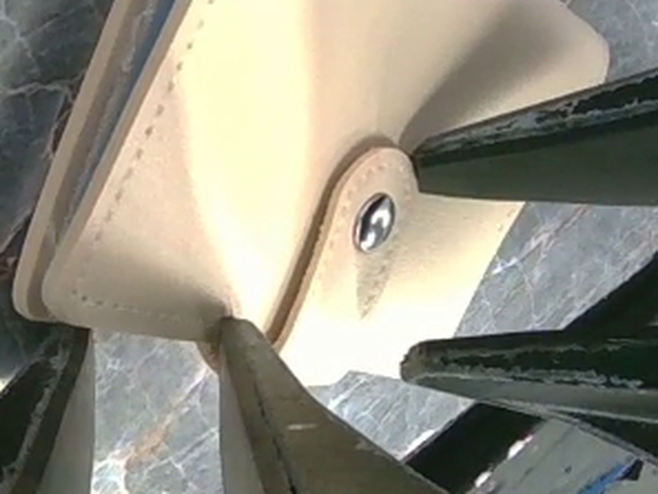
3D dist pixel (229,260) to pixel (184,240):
0.010 m.
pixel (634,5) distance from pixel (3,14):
0.161 m.
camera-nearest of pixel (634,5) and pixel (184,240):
Pixel (184,240).
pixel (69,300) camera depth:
0.125 m.
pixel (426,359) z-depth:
0.152 m.
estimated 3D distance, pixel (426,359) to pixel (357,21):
0.052 m.
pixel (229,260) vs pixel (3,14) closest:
Pixel (3,14).
